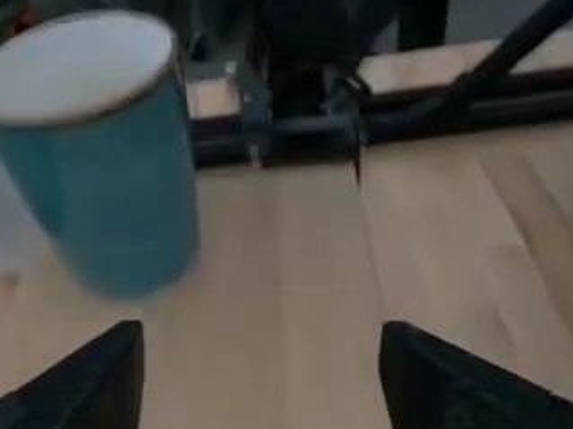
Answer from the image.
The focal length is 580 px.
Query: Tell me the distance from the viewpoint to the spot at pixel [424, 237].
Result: around 52.5 cm
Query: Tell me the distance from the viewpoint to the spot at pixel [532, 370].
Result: around 42.0 cm
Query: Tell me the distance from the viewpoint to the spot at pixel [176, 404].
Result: around 24.5 cm
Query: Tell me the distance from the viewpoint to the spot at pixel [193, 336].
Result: around 27.4 cm
